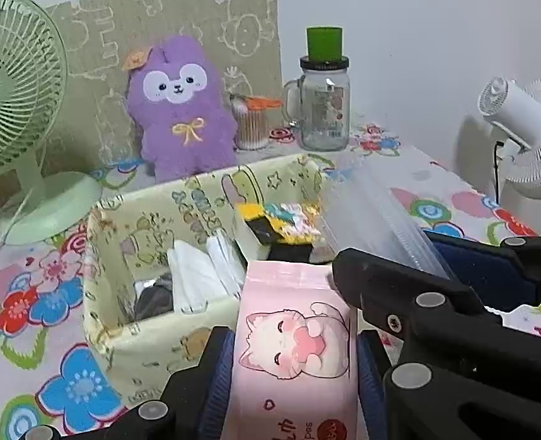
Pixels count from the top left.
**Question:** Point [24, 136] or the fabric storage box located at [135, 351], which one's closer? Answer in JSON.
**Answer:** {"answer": "fabric storage box located at [135, 351]"}

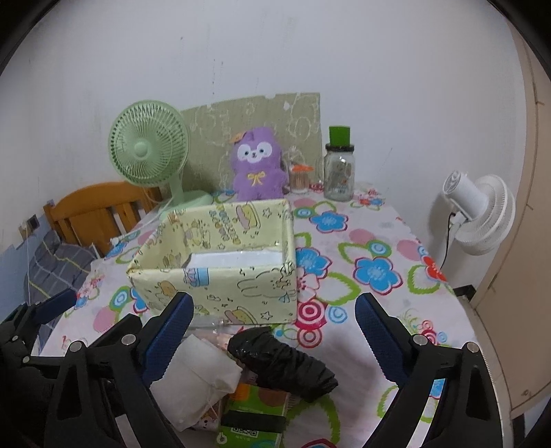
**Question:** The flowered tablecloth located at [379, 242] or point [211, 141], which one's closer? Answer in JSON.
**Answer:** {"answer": "flowered tablecloth located at [379, 242]"}

